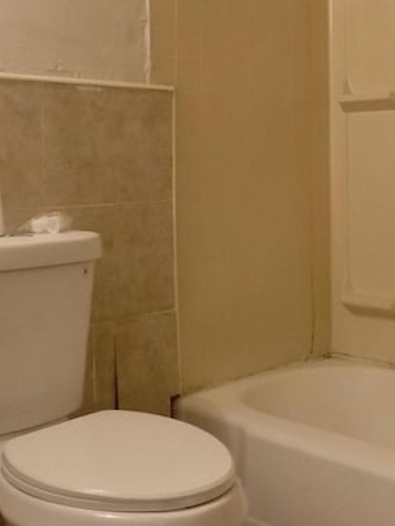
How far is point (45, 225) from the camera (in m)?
1.758
